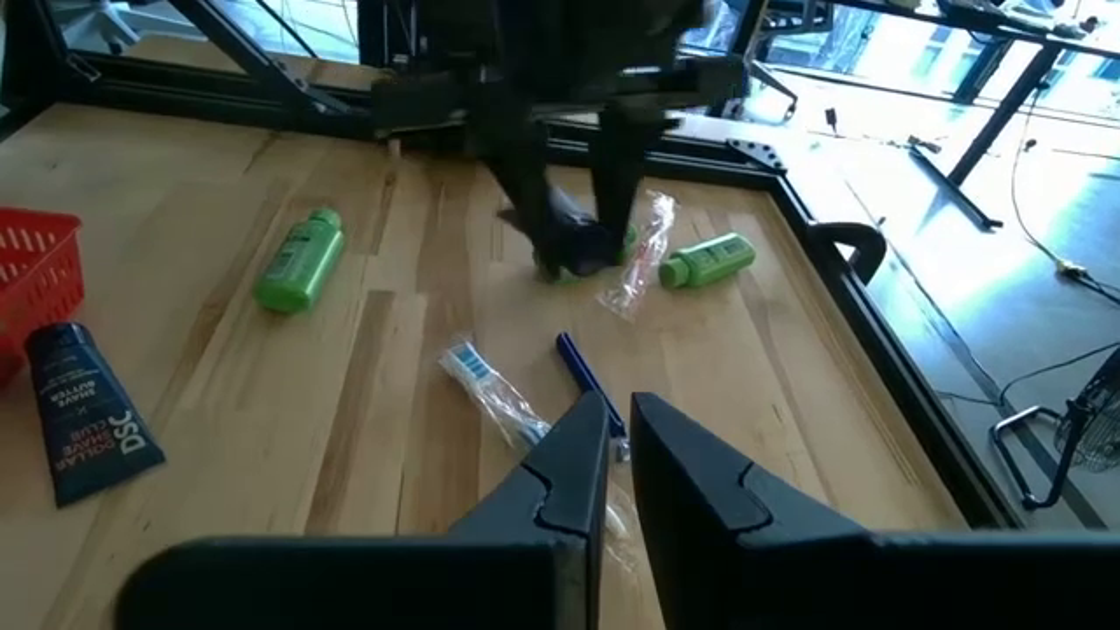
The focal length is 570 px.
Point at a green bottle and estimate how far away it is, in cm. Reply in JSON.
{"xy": [289, 286], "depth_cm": 37.9}
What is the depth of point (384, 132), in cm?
24.2
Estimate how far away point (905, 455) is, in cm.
40.2
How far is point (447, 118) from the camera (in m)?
0.24
